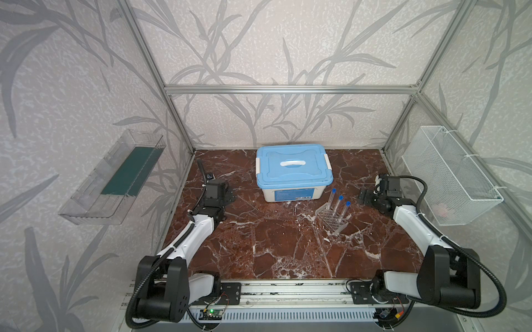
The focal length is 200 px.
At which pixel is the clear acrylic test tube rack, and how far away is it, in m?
(333, 223), 0.907 m
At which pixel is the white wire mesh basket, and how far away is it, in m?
(455, 189), 0.643 m
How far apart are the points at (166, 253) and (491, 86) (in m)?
1.06
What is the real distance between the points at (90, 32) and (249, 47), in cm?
51.2
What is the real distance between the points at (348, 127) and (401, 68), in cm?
37.1
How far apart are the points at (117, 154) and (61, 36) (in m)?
0.35
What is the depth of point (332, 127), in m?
1.17
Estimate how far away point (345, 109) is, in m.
1.08
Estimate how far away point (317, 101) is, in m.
1.04
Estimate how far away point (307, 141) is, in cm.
125.1
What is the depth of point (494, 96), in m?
0.65
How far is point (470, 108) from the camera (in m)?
0.73
